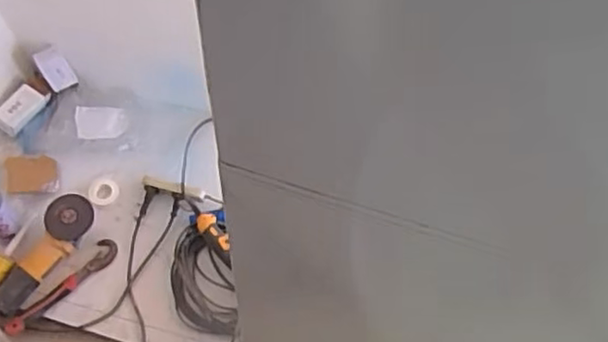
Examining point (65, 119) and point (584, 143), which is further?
point (65, 119)

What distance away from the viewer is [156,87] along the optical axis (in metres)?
1.546

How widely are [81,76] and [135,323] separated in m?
0.600

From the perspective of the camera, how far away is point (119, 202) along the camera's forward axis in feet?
4.727

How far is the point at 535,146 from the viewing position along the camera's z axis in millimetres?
495

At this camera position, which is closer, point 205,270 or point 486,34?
point 486,34

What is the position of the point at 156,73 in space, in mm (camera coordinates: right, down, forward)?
(-347, -227, 1529)

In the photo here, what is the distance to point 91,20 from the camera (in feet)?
4.759

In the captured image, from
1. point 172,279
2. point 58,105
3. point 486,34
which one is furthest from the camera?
point 58,105

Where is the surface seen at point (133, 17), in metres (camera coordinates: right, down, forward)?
(-0.375, -0.337, 1.443)

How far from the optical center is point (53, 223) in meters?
1.361

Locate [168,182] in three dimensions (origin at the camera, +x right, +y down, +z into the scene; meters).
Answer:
(-0.299, 0.026, 1.432)

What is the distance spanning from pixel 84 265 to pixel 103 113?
0.367m

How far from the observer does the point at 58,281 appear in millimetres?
1357

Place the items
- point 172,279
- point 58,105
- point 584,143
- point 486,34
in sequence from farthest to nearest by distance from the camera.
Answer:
point 58,105 → point 172,279 → point 584,143 → point 486,34

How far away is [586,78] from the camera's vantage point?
454 millimetres

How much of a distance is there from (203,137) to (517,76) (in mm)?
1101

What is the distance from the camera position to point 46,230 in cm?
136.3

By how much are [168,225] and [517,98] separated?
106.0 cm

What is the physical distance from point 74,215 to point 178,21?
474mm

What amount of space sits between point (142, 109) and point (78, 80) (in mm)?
164

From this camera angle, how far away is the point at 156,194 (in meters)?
1.443
